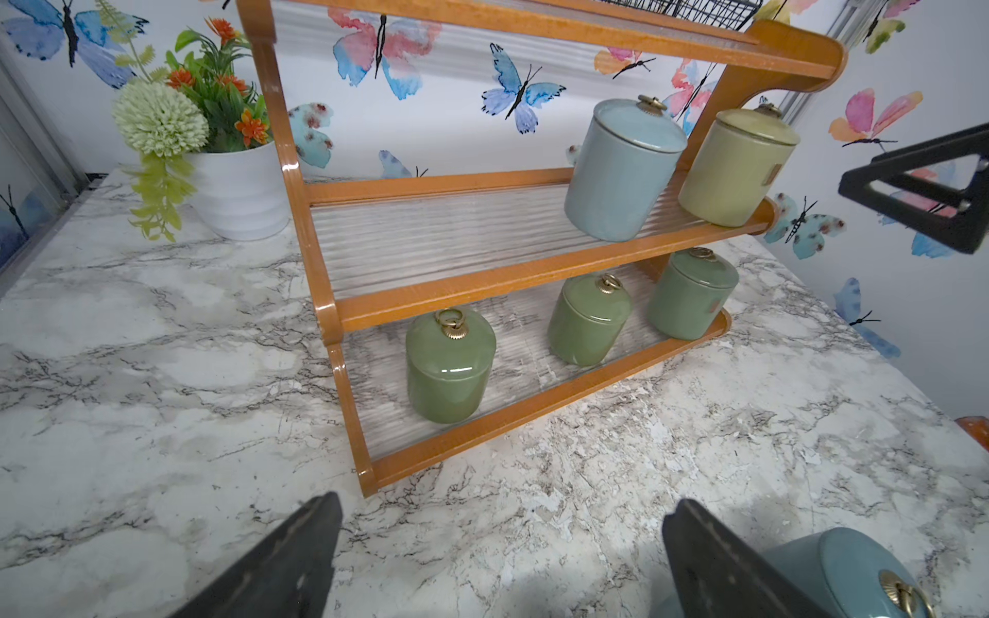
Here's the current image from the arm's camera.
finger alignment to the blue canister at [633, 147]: right 10 cm, then up 8 cm
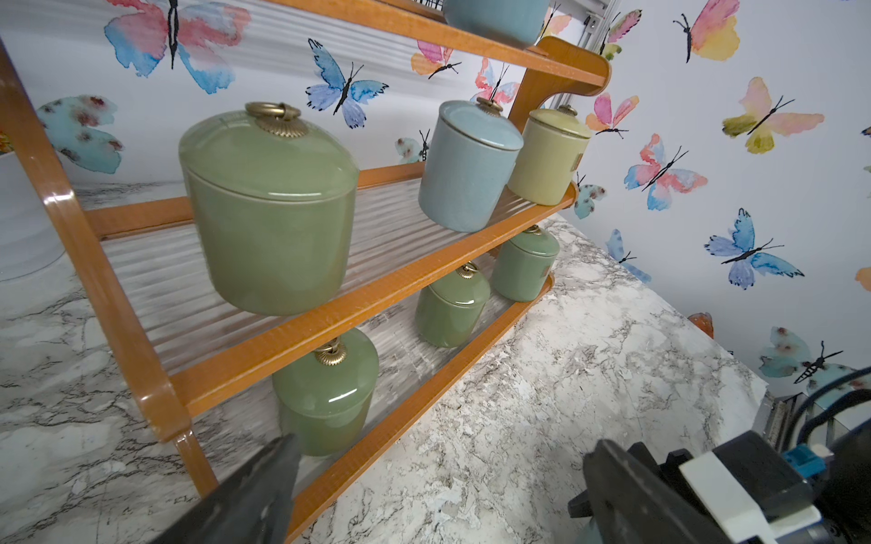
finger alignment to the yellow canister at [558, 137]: right 13 cm, then up 6 cm
